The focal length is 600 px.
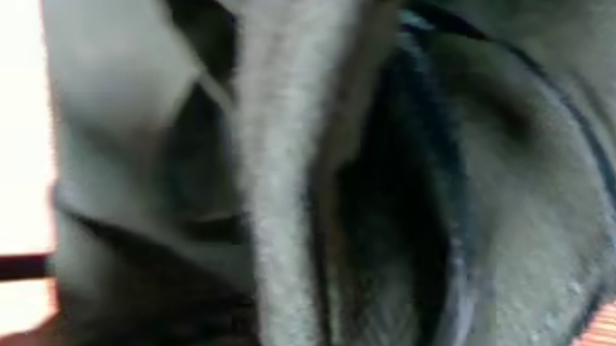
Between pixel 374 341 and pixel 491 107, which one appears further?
pixel 491 107

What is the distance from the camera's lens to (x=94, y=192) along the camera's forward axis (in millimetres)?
219

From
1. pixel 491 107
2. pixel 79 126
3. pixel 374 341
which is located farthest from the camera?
pixel 79 126

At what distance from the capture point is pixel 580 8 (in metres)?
0.137

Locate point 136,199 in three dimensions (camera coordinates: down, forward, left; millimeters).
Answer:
(9, 212, 59)

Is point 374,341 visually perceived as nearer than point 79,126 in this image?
Yes

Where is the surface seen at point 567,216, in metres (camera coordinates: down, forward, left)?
(0.009, 0.127, -0.057)

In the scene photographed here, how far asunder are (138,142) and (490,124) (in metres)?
0.132

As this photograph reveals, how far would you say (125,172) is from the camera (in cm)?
21.6

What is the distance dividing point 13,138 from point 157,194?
0.098 meters

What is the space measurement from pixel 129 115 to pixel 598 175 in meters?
0.158

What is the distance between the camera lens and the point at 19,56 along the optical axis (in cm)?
26.1

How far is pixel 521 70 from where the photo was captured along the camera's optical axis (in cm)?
13.2

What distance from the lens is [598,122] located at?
0.133 m

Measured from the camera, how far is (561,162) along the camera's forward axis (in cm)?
12.9

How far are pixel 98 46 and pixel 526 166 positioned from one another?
0.552ft

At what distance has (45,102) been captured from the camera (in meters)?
0.259
